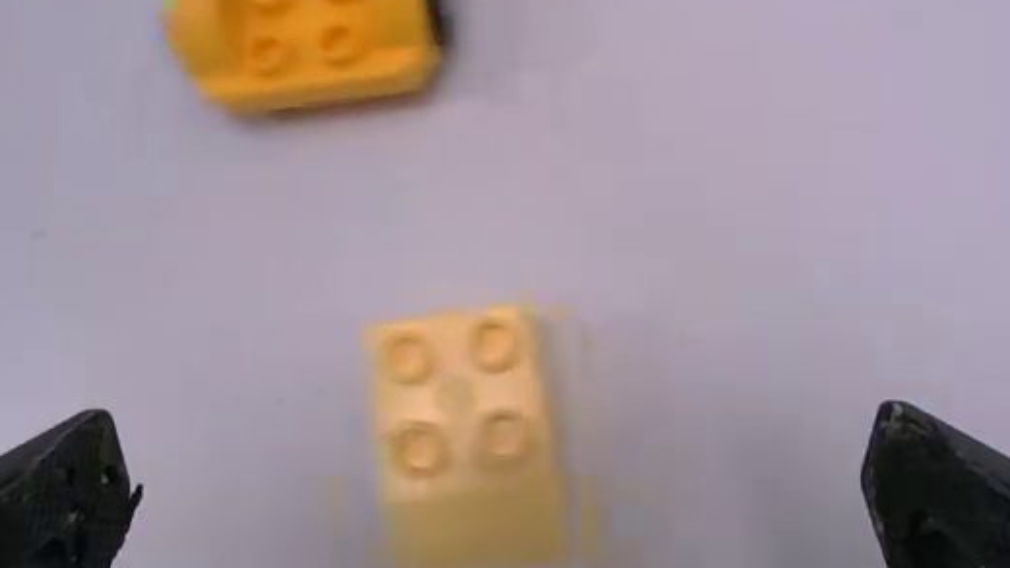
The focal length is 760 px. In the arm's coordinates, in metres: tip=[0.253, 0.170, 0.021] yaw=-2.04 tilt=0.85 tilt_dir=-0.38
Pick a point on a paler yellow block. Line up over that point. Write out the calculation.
Paler yellow block: pixel (470, 475)
Going straight down, the gripper lands at: (522, 461)
Gap right in the image ≈ -0.009 m
Gap up in the image ≈ -0.002 m
Image right, in the arm's axes = (cos(yaw), sin(yaw)) = (cos(-2.04), sin(-2.04)) = (-0.452, -0.892)
Image up, in the arm's axes = (-sin(yaw), cos(yaw)) = (0.892, -0.452)
Move = gap right · image right + gap up · image up = -0.009 · (-0.452, -0.892) + (-0.002) · (0.892, -0.452) = (0.002, 0.009) m
Goal = tip + move = (0.253, 0.170) + (0.002, 0.009) = (0.255, 0.179) m
Length of the move = √(0.002² + 0.009²) = 0.009 m
Lined up to begin with (within 0.02 m)? 0.009 < 0.02, so yes
